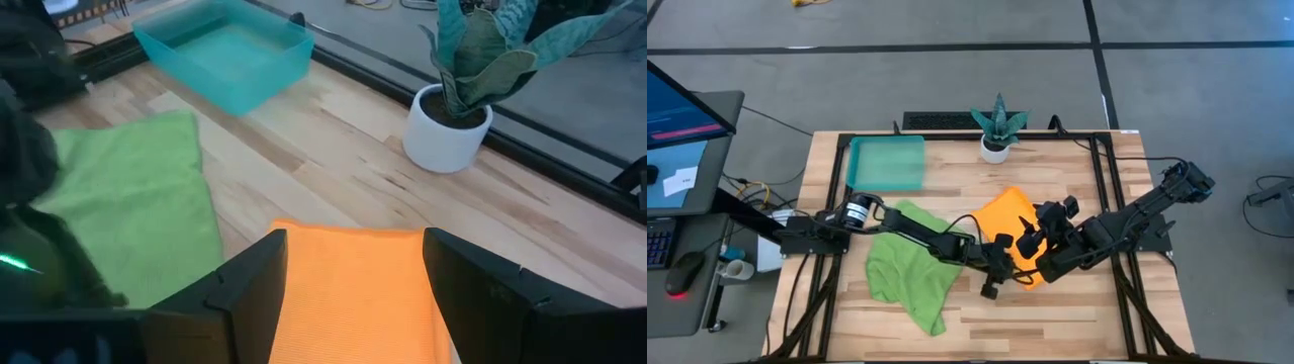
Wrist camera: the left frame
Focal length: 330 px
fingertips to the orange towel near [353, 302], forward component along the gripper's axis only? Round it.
approximately 17 centimeters
